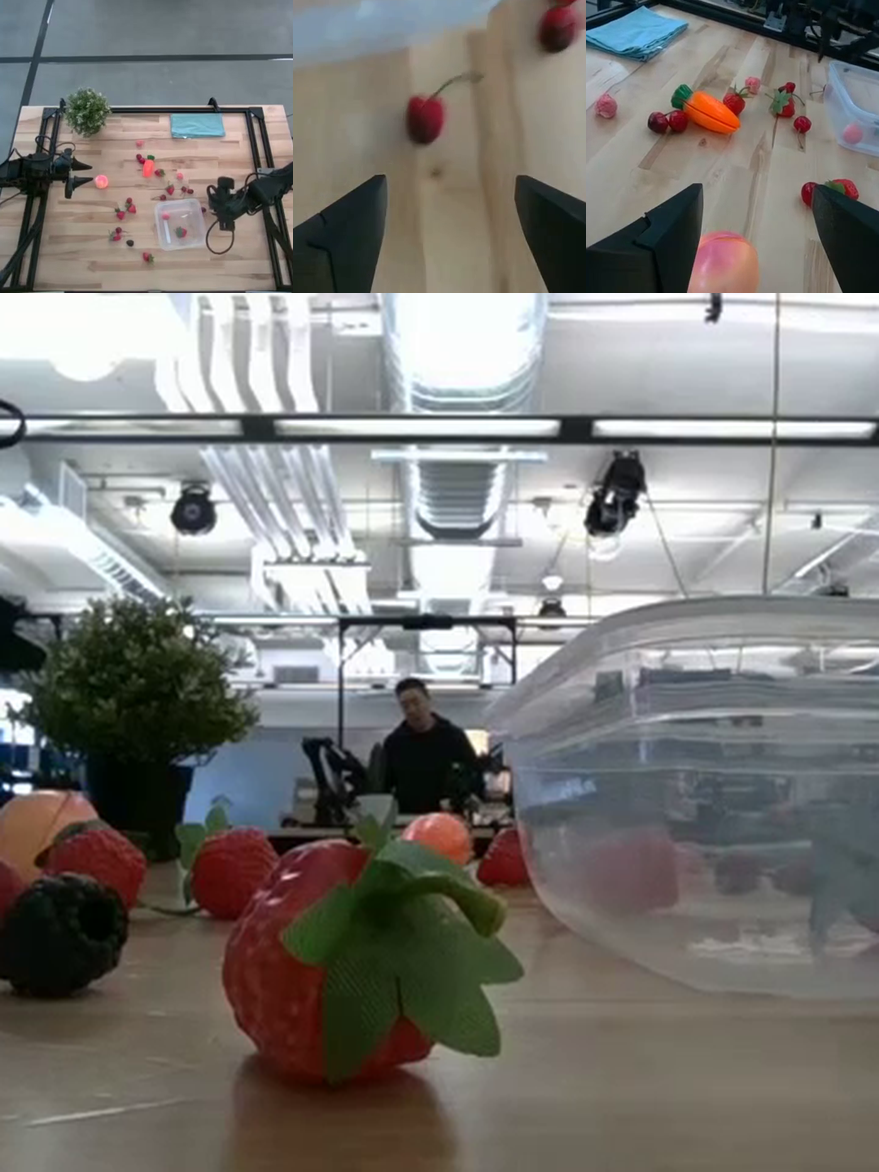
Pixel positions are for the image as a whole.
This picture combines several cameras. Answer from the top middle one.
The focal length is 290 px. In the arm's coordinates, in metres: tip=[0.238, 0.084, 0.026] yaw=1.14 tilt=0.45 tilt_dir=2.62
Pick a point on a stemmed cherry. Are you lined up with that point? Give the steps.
Stemmed cherry: at (426, 119)
Where the gripper would land: (449, 182)
Gap right in the image: about -0.013 m
Gap up in the image: about 0.030 m
Image right, in the arm's axes = (cos(yaw), sin(yaw)) = (cos(1.14), sin(1.14)) = (0.418, 0.909)
Image up, in the arm's axes = (-sin(yaw), cos(yaw)) = (-0.909, 0.418)
Move = gap right * image right + gap up * image up = -0.013 * (0.418, 0.909) + 0.030 * (-0.909, 0.418) = (-0.033, 0.001) m
Target = tip + move = (0.238, 0.084) + (-0.033, 0.001) = (0.205, 0.085) m
Length of the move = sqrt((-0.033)^2 + 0.001^2) = 0.033 m
Lined up (within 0.02 m)? 0.033 >= 0.02, so no
